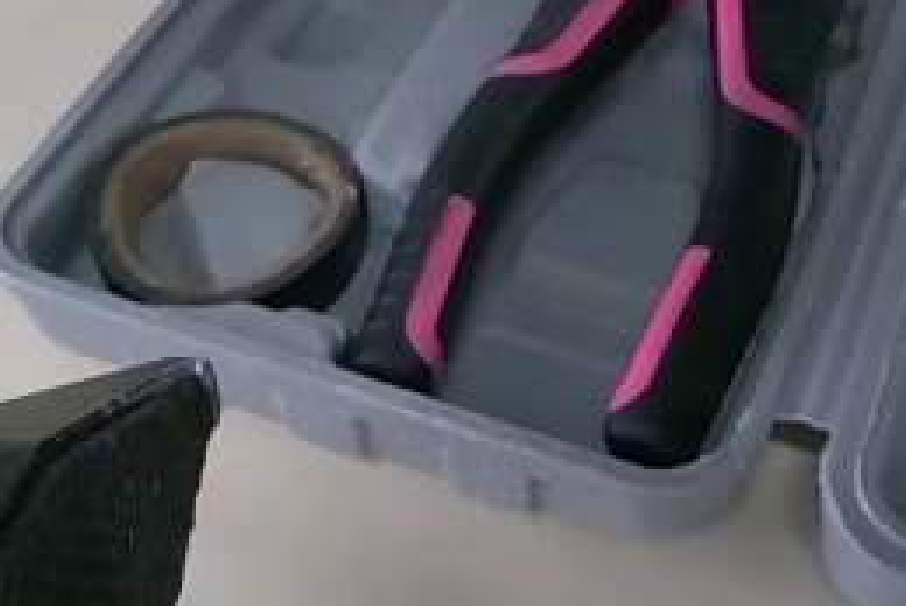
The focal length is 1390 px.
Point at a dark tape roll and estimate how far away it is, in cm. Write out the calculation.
Location: (152, 159)
Edges: (92, 210), (365, 210)
Size in the image = 365 - 92 = 273 px
Physical size ≈ 4.3 cm
Distance from the camera = focal length × physical size / size in the image = 1390 × 4.3 / 273 = 21.9 cm
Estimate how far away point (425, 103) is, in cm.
23.6
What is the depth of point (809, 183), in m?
0.223
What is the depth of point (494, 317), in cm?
21.5
